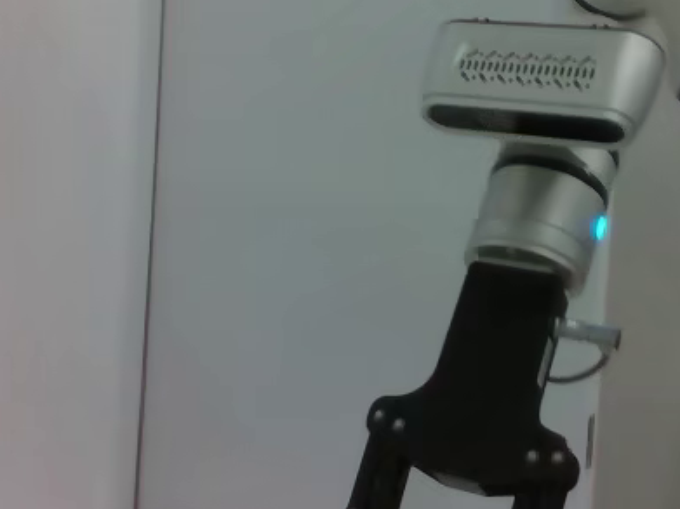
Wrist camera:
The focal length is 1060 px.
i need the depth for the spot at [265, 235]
89.6 cm from the camera.
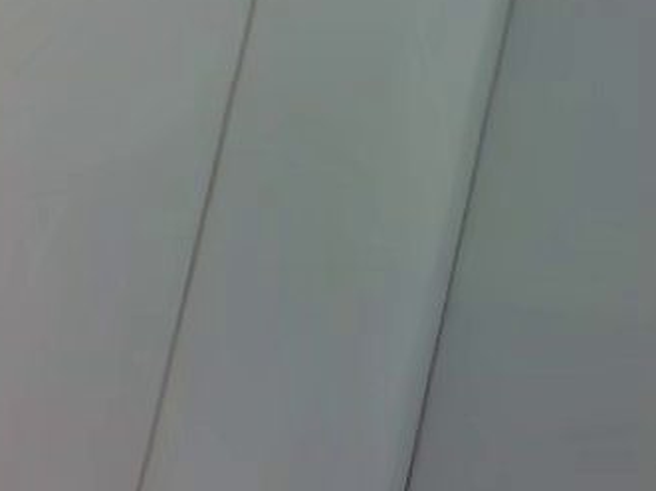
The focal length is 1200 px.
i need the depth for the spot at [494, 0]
99.9 cm from the camera.
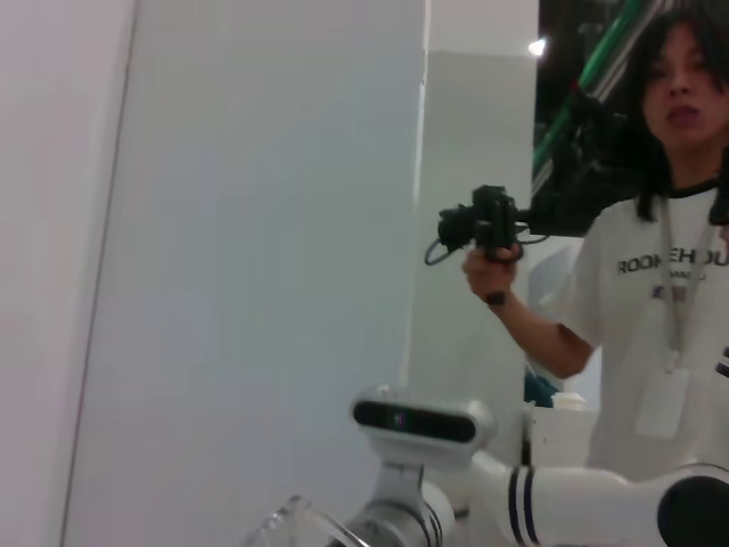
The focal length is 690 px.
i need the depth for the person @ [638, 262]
110.3 cm from the camera.
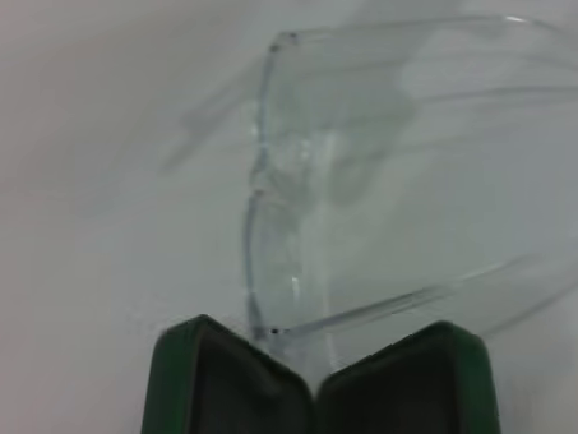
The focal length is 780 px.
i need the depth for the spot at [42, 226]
38.3 cm from the camera.
